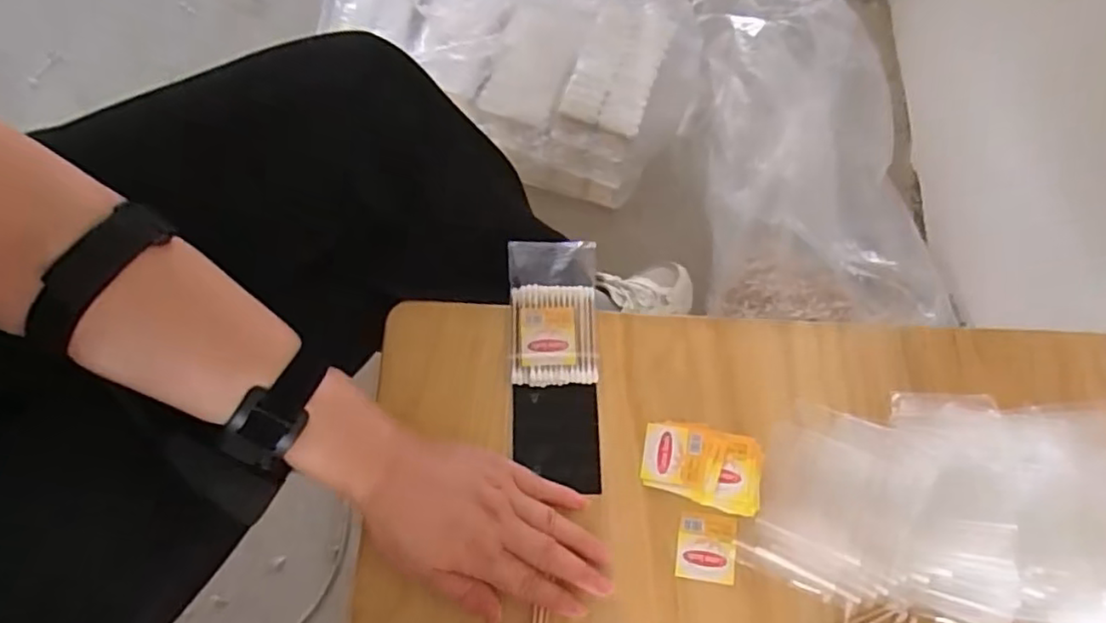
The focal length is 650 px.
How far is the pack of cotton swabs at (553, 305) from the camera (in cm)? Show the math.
Edge pixels: (554, 242), (557, 386)
Actual span ≈ 10.8 cm
Apparent span = √((557 - 554)² + (386 - 242)²) = 144 px
Distance = focal length × actual span / apparent span = 650 × 10.8 / 144 = 48.8 cm
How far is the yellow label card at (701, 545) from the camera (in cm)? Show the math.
Edge pixels: (705, 515), (705, 582)
Actual span ≈ 4.6 cm
Apparent span = 582 - 515 = 67 px
Distance = focal length × actual span / apparent span = 650 × 4.6 / 67 = 44.6 cm
